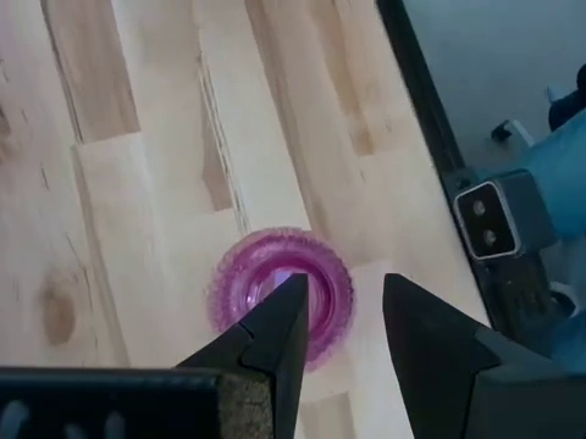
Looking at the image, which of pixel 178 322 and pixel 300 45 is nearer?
pixel 178 322

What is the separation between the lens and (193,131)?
26.4 cm

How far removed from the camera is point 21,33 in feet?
0.881

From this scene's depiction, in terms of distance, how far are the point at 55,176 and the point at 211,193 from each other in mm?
95

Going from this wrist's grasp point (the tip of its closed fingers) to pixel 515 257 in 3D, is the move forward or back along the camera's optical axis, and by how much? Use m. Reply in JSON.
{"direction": "forward", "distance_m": 0.106}

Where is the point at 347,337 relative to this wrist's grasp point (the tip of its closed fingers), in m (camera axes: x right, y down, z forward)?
(0.018, 0.053, 0.135)

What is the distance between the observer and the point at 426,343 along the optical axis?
7.4cm

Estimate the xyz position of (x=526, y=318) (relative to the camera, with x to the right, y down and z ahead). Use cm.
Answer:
(14.8, 6.3, 24.0)

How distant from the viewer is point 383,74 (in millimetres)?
285

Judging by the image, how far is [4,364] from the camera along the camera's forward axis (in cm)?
22.7

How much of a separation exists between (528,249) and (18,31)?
344 mm

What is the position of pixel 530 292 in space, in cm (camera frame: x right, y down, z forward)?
(14.0, 4.3, 22.3)

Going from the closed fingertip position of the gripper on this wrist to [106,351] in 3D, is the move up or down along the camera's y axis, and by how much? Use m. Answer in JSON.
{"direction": "down", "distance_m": 0.056}

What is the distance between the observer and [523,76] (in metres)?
1.294

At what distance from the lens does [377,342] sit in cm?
24.4

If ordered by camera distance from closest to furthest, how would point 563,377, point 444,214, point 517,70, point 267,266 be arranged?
point 563,377
point 267,266
point 444,214
point 517,70

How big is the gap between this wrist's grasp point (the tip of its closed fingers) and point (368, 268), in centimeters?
14.9

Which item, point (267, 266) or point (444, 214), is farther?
point (444, 214)

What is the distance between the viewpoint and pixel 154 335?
0.235m

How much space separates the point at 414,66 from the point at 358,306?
181mm

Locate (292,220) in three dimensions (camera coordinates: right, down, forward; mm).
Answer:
(0, 0, 256)

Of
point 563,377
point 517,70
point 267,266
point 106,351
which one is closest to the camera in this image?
point 563,377

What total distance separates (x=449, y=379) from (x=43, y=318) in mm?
240

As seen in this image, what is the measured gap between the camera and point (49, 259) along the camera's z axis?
0.240 m

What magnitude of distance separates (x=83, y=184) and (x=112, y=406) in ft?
0.807

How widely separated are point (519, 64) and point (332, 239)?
1398 millimetres

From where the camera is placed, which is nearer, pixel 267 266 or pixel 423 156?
pixel 267 266
